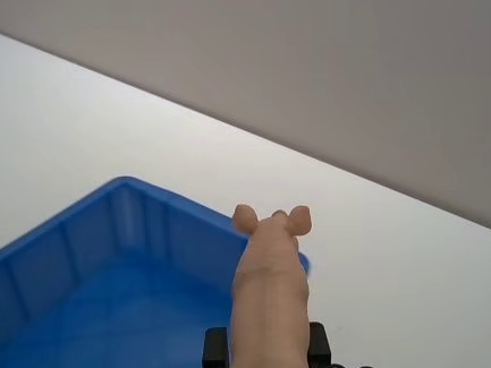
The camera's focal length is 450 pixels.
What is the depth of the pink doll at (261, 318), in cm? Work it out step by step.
Actual size ≈ 2.7 cm
Endpoints: (230, 319), (307, 318)
Size in the image = √((307 − 230)² + (319 − 318)²) = 77 px
Distance = focal length × actual size / size in the image = 450 × 2.7 / 77 = 15.8 cm
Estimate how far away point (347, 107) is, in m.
0.497
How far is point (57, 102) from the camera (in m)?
0.599
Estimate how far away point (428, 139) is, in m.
0.465
